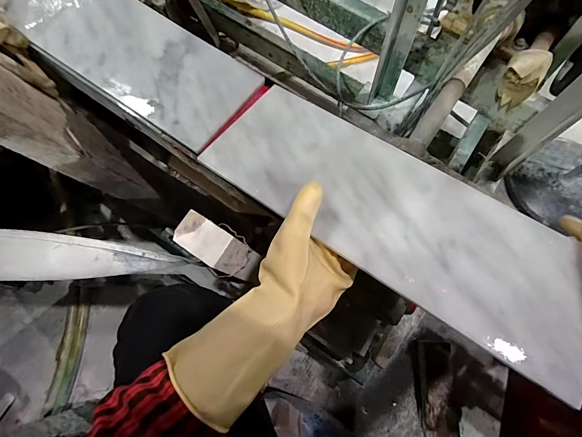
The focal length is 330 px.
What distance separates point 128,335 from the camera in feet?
1.23

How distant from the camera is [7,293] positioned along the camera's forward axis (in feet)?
3.65

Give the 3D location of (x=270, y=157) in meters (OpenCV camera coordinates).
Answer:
(-0.023, -0.075, 0.406)

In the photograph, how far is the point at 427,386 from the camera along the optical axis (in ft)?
3.14

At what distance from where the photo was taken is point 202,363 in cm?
29.9

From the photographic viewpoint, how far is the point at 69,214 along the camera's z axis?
1.12 m

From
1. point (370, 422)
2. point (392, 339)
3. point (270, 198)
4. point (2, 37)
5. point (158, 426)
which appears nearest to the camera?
point (158, 426)

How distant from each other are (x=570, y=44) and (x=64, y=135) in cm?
100.2

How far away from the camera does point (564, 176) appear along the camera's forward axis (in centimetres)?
115.4

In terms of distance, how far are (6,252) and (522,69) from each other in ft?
3.21

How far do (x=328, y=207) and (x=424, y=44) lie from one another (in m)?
0.72

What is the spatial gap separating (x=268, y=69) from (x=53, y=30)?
1.00m

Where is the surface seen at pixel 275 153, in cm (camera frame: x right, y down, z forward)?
(-1.6, -8.0, 40.8)

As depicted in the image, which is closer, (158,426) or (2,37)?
(158,426)

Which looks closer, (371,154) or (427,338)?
(371,154)

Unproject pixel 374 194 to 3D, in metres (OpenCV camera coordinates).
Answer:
(0.096, -0.027, 0.362)

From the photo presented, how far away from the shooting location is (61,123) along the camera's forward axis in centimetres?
59.6

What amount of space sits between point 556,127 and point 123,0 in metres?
0.82

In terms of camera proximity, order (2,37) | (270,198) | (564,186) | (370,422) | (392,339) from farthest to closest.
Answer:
(564,186) > (370,422) > (392,339) > (2,37) > (270,198)

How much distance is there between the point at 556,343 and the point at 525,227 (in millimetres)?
114

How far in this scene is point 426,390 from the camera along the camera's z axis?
95.7 centimetres

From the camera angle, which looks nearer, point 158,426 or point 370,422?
point 158,426

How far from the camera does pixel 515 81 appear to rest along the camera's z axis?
0.67 m
